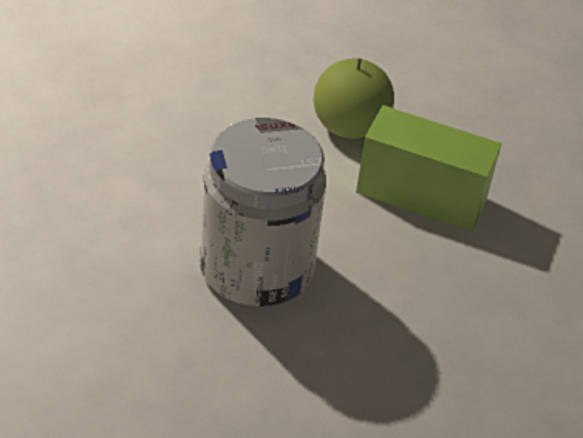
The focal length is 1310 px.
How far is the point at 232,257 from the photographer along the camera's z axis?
85.5cm

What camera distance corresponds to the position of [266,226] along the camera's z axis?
0.829 meters

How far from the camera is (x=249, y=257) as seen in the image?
2.789 feet

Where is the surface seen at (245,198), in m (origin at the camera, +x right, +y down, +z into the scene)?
(-0.029, -0.013, 0.819)

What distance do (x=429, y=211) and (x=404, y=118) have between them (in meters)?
0.070

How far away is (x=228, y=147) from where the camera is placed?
839 millimetres

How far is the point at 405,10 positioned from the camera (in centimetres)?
114.1

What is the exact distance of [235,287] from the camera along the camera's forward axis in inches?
34.41

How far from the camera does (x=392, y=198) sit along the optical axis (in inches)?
38.09

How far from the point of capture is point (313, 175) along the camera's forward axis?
2.715ft

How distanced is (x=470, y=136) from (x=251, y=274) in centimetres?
20.1

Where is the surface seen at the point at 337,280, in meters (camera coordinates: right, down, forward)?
(0.032, 0.043, 0.914)

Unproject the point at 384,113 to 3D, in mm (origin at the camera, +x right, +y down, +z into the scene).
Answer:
(67, -76, 957)

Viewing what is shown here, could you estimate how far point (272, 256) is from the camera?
0.849 metres
